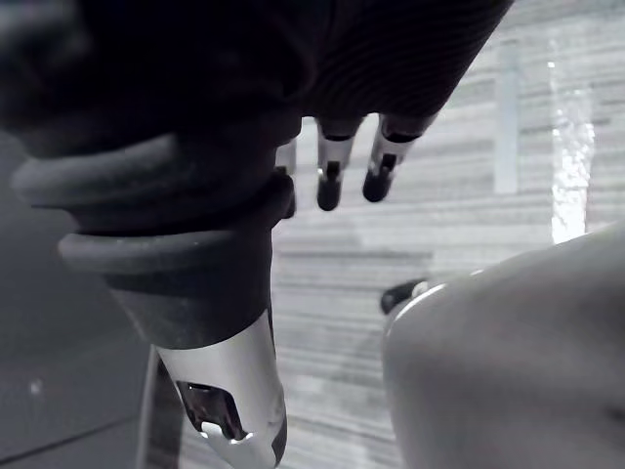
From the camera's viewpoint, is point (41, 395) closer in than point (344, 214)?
yep

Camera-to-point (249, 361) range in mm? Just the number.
77

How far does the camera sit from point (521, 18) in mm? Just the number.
586

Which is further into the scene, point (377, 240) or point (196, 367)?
point (377, 240)

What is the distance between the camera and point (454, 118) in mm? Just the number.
602

